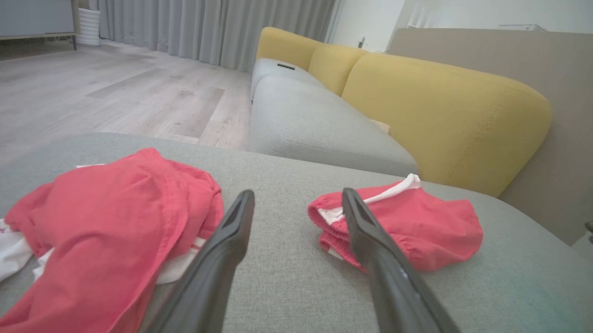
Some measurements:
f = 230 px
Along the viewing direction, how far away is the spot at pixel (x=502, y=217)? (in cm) Roughly 48.3 cm from the viewpoint.
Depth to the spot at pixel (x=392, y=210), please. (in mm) Maybe 328 mm.
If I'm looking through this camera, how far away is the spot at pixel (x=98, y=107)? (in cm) 121.5 cm.
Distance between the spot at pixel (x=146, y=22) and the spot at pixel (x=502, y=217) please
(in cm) The distance is about 406.7 cm.
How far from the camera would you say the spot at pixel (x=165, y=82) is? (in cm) That's 192.0 cm.
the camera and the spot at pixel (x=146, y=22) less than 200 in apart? Yes.
